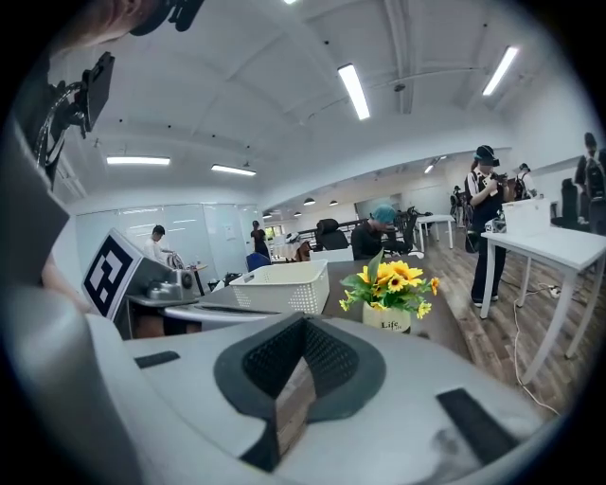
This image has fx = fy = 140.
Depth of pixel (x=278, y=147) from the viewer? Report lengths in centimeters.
About 374.2 centimeters from the camera.
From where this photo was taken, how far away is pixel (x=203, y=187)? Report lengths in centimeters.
343.9 centimeters.
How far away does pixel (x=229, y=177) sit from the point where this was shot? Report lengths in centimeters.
It's roughly 414.9 centimeters from the lens.
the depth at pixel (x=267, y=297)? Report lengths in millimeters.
Somewhere near 435 millimeters.
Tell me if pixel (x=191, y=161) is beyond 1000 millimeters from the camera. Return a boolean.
true
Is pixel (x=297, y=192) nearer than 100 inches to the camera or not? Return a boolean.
false
